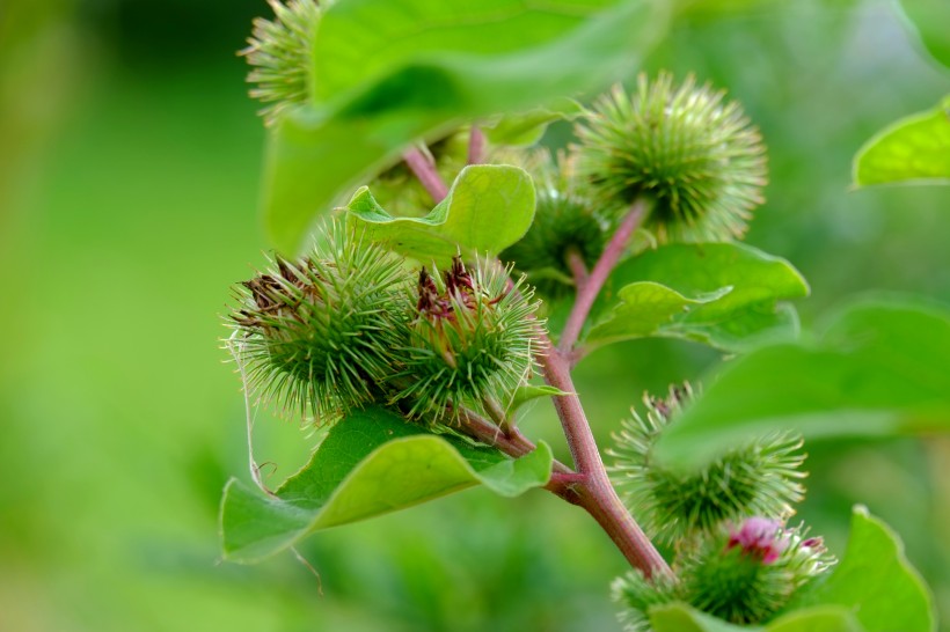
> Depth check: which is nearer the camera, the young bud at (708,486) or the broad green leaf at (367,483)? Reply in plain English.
Looking at the young bud at (708,486) and the broad green leaf at (367,483), the camera sits closer to the broad green leaf.
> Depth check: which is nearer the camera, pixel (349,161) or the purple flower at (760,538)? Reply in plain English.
Looking at pixel (349,161) and the purple flower at (760,538), the camera sits closer to pixel (349,161).
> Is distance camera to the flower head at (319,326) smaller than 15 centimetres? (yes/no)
no
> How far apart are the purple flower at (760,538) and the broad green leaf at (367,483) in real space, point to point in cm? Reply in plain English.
As the crow flies, the purple flower at (760,538) to the broad green leaf at (367,483) is 6.5 centimetres.
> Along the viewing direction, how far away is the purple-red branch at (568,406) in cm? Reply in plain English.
The z-distance from the camera to the purple-red branch at (568,406) is 25.7 centimetres.
